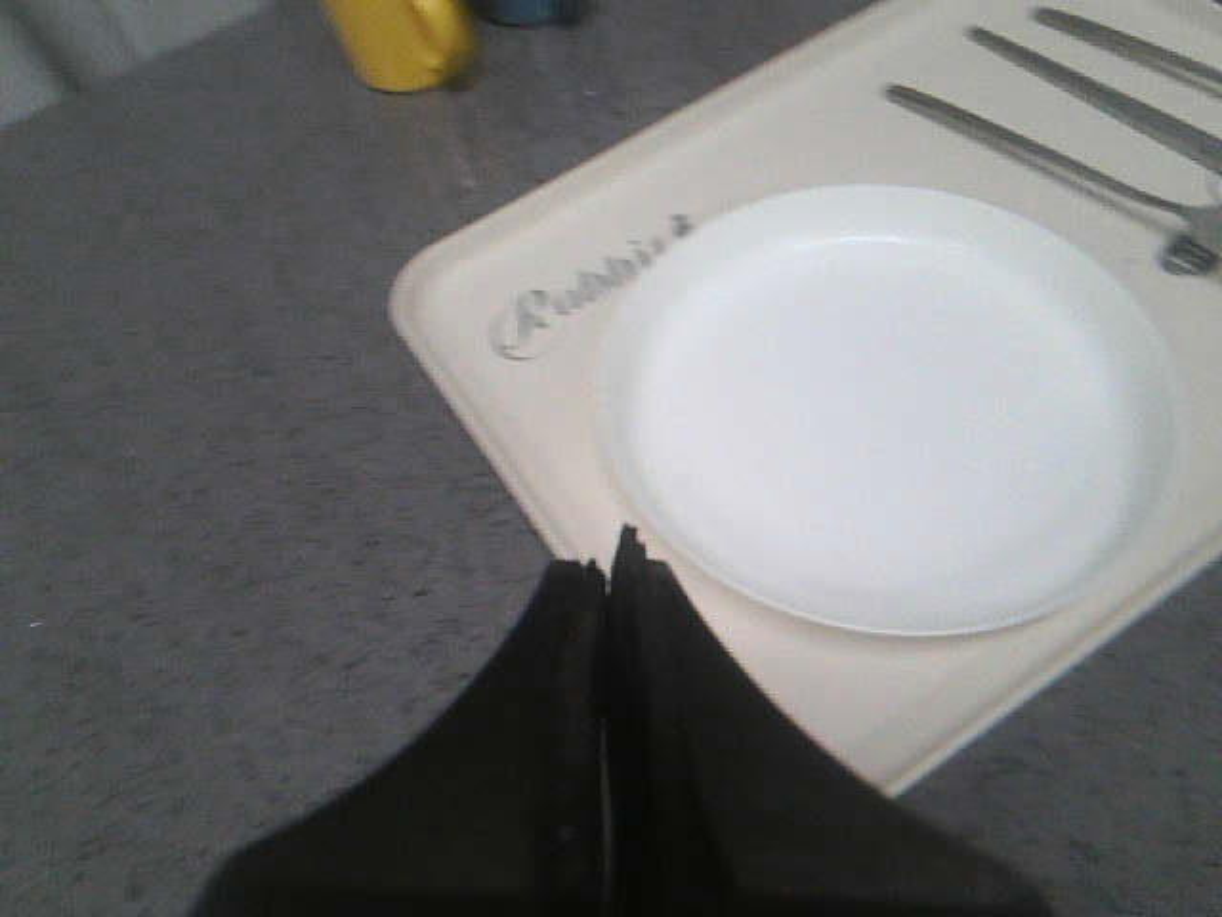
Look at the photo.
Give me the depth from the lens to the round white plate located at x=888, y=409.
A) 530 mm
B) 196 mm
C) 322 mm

C

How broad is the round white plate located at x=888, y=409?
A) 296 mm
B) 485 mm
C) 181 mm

C

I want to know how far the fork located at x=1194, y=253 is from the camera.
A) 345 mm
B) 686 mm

A

